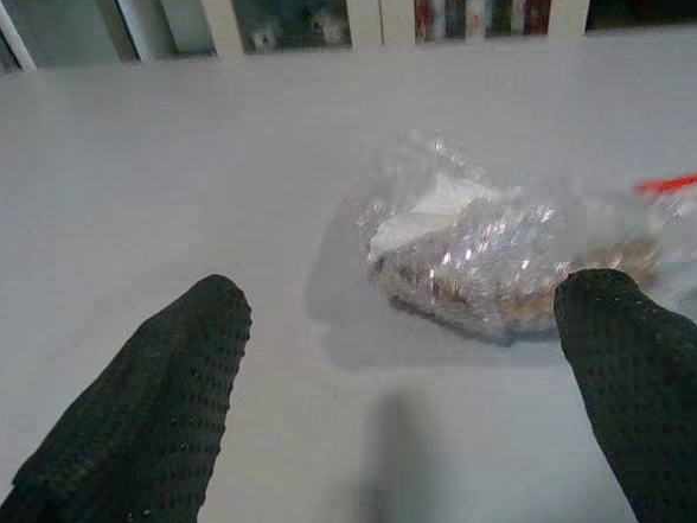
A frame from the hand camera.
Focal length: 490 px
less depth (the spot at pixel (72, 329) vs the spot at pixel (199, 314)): spot at pixel (199, 314)
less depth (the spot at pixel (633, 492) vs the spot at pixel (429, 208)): spot at pixel (633, 492)
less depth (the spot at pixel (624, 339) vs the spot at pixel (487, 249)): spot at pixel (624, 339)
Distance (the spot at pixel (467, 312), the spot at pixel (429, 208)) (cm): 5.2
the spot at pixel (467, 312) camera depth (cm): 17.2
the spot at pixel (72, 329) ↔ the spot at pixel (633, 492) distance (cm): 24.0
